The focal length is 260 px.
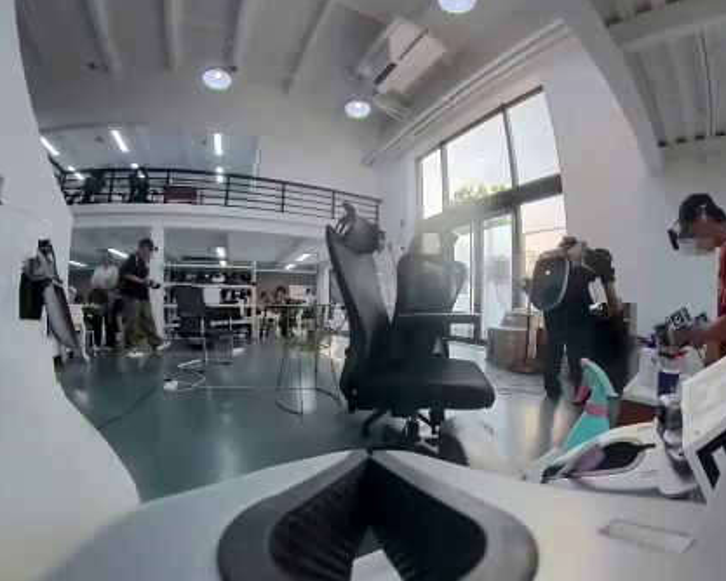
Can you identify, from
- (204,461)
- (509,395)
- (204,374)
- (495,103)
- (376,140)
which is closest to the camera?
(204,461)

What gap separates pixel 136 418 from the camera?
1270 millimetres

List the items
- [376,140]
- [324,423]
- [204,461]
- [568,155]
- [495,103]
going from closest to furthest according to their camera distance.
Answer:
[204,461] < [324,423] < [568,155] < [495,103] < [376,140]

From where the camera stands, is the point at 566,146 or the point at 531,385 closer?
the point at 531,385

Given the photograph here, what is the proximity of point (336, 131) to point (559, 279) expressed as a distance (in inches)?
223.57

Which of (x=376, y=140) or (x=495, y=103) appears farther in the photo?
(x=376, y=140)

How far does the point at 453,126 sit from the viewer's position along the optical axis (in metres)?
4.82

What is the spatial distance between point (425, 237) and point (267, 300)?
4.71m

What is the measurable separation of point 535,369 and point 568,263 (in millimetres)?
1670

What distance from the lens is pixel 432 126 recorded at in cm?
501.2

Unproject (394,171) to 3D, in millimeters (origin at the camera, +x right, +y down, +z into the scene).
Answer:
(728, -2817, 6008)

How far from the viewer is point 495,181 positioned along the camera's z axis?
418.8cm

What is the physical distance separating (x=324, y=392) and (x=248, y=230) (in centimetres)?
398.8

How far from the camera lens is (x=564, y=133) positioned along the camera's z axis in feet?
9.05

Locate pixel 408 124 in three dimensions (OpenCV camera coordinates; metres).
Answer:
(0.919, -3.448, 5.037)

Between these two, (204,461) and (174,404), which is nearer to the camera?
(204,461)

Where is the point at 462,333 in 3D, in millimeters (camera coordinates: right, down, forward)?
(1911, 793, 4828)

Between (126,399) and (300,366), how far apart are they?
173.6 centimetres

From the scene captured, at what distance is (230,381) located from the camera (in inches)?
85.86

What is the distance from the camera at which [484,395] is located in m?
0.77

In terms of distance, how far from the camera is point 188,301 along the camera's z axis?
99.89 inches

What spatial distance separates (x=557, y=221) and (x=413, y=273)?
10.909 feet

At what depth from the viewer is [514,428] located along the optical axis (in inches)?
53.80
